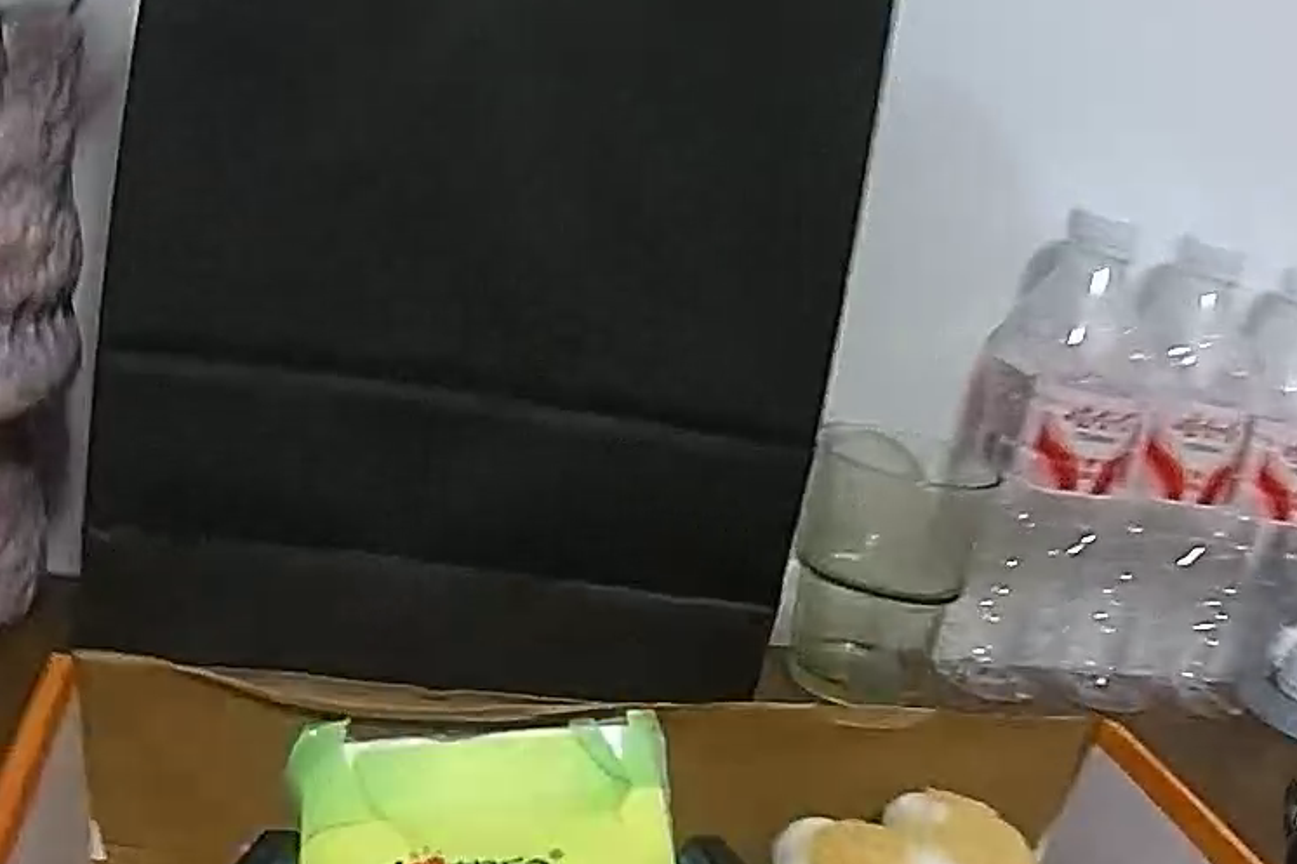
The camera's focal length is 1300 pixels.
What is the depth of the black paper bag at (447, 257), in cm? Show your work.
Real span ≈ 24.9 cm
Edges: (113, 210), (838, 312)
Span in pixels = √((838 − 113)² + (312 − 210)²) = 732 px
Distance from the camera = focal length × real span / span in pixels = 1300 × 24.9 / 732 = 44.2 cm
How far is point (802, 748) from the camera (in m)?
0.38
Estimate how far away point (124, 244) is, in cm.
41.7
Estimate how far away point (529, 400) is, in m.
0.45
